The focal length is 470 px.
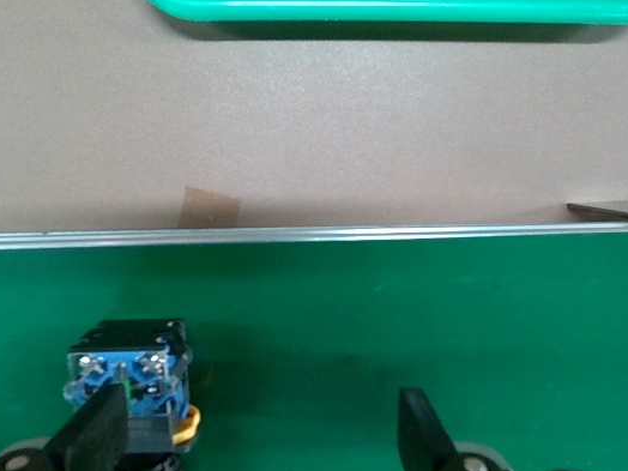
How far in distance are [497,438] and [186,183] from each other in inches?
7.27

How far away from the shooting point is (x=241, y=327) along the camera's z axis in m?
0.18

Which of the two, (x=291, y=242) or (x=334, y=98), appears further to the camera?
(x=334, y=98)

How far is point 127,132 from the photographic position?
230mm

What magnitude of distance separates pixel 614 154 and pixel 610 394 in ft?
0.41

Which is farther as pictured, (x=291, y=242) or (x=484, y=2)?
(x=484, y=2)

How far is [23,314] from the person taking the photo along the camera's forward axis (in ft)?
0.57

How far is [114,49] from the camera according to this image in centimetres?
22.2

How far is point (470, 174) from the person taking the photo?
0.24m

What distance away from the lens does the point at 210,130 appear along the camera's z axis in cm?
23.2

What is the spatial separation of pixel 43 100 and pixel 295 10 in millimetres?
133

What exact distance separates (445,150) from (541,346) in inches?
4.17

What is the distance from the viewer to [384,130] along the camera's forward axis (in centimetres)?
23.8

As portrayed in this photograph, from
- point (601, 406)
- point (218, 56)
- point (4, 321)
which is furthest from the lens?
point (218, 56)

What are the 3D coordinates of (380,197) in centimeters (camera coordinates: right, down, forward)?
(3.5, -2.0, 24.4)

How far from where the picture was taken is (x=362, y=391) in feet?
0.61

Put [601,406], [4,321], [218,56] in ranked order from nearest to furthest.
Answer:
[4,321], [601,406], [218,56]

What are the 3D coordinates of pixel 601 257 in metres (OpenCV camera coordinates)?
(0.112, 0.008, 0.183)

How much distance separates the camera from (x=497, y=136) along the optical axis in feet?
0.79

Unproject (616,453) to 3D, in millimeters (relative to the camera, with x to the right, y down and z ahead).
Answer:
(127, 92, 199)

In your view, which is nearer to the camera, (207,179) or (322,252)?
(322,252)

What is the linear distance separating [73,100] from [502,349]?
9.01 inches

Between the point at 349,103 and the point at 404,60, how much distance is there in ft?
0.11
